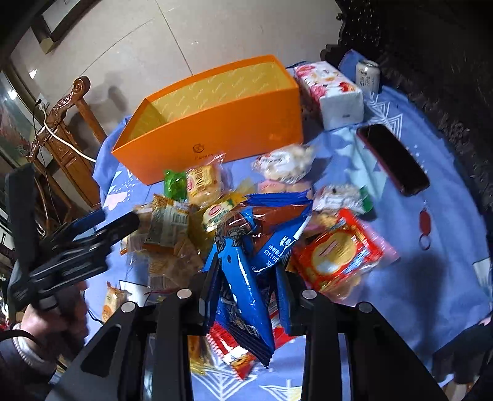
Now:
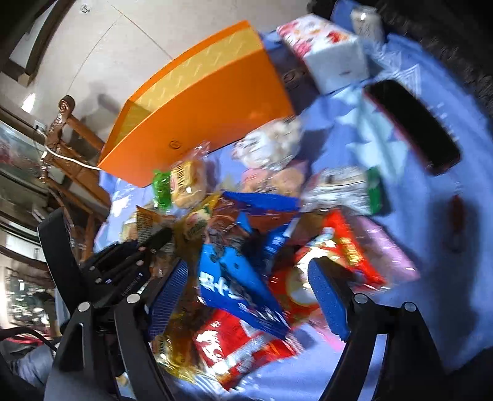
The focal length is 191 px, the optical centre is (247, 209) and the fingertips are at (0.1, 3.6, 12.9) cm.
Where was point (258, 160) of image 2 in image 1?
[280, 173]
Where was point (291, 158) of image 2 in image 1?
[303, 175]
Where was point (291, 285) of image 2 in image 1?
[315, 260]
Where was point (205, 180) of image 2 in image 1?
[220, 184]
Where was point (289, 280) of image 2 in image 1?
[314, 256]
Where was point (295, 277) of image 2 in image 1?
[318, 253]
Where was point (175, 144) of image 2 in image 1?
[198, 148]
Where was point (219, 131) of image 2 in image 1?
[236, 146]
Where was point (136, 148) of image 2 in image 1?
[153, 146]
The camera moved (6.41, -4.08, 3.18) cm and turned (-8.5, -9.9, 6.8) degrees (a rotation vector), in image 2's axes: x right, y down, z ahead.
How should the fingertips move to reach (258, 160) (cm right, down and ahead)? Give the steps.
In image 1: (280, 173)
Lens distortion: small
With the camera's turn undone = (280, 173) rotated by (8.5, 9.9, -6.8) degrees = (311, 134)
Shift in x = 311 - 258 = 53 px
Pixels from centre = 311 - 247 = 64 px
Depth = (focal length * move right - pixels from centre * move ahead) / shift = (191 * 6.41 - 64 * 3.18) / 53 = (1224.31 - 203.52) / 53 = 1020.79 / 53 = 19.3 cm
Right of the camera = (x - centre x) * depth / focal length = (258 - 247) * 19.3 / 191 = 1.1 cm
Down from the camera = (y - centre y) * depth / focal length = (160 - 209) * 19.3 / 191 = -5.0 cm
Offset = (right, down, depth) - fingertips = (1.1, -5.0, 19.3) - (0.1, 3.6, 12.9) = (1.0, -8.6, 6.4) cm
Would closing now pinch that exact spot? no
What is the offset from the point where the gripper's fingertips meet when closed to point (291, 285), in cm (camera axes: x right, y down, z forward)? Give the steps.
In image 1: (315, 260)
Lens distortion: small
With the camera's turn undone = (315, 260) rotated by (8.5, 9.9, -6.8) degrees = (357, 223)
Shift in x = 357 - 291 = 66 px
Pixels from centre = 357 - 247 = 110 px
Depth = (focal length * move right - pixels from centre * move ahead) / shift = (191 * 6.41 - 110 * 3.18) / 66 = (1224.31 - 349.8) / 66 = 874.51 / 66 = 13.3 cm
Right of the camera ≈ 3.3 cm
Down from the camera ≈ 5.6 cm
Offset = (right, down, depth) - fingertips = (3.3, 5.6, 13.3) - (0.1, 3.6, 12.9) = (3.2, 2.0, 0.4) cm
Would closing now pinch that exact spot? no
